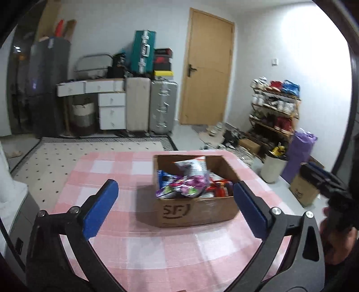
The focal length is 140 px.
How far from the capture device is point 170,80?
6.604 ft

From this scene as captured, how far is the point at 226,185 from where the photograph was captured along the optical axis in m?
0.339

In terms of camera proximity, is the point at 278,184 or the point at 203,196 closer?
the point at 203,196

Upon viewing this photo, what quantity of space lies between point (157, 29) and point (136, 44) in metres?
0.710

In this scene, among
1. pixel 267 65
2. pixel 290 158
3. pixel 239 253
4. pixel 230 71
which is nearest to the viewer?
pixel 239 253

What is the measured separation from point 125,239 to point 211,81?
313.3cm

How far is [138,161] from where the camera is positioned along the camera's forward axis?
0.559m

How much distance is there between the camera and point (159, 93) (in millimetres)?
1935

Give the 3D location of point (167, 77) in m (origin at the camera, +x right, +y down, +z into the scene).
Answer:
(-0.130, -1.024, 2.017)

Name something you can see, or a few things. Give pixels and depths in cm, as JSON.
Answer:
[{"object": "white bag", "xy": [194, 167], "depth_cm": 33.0}, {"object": "cardboard box", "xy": [197, 200], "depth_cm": 26.4}, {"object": "pink checked tablecloth", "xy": [157, 254], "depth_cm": 22.1}, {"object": "purple packet", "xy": [185, 187], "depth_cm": 27.2}]

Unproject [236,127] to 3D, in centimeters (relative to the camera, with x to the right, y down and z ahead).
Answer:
(141.7, -35.1, 307.5)

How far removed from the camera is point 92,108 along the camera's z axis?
1.863m

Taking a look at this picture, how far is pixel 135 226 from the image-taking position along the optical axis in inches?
11.03

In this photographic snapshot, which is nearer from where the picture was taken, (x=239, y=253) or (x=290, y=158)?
(x=239, y=253)

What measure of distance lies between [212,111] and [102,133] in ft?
7.825

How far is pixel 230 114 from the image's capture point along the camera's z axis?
127.71 inches

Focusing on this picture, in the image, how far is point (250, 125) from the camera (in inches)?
103.93

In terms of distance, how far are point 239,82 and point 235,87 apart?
0.203 meters
